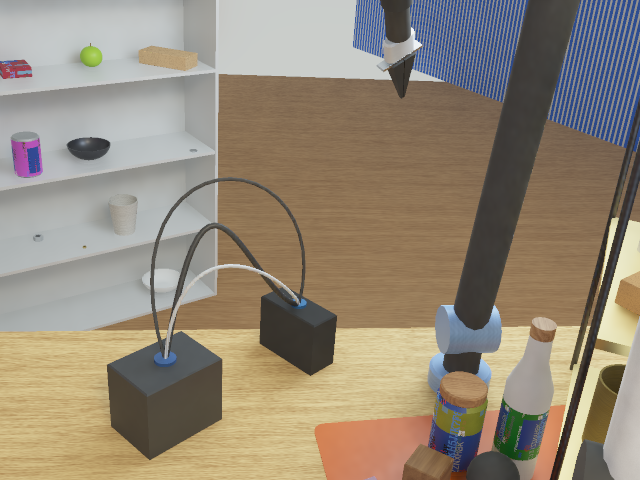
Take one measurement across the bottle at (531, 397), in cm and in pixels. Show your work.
Real size ≈ 5.7 cm
Edge pixels: (504, 392), (550, 402)
Size in the image = √((550 − 504)² + (402 − 392)²) = 47 px
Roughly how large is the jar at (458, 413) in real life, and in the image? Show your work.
Real size ≈ 11.2 cm
Edge pixels: (450, 456), (467, 372)
Size in the image = √((467 − 450)² + (456 − 372)²) = 86 px
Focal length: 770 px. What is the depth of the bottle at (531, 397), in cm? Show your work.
Depth = focal length × real size / size in the image = 770 × 5.7 / 47 = 93.4 cm
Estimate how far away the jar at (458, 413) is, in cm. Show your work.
Depth = focal length × real size / size in the image = 770 × 11.2 / 86 = 100.3 cm
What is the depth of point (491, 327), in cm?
112.6
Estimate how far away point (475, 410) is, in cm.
98.1
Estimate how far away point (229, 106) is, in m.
4.519
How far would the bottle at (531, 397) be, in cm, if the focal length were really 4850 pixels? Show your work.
Depth = focal length × real size / size in the image = 4850 × 5.7 / 47 = 588.2 cm
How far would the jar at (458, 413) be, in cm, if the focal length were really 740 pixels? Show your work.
Depth = focal length × real size / size in the image = 740 × 11.2 / 86 = 96.4 cm
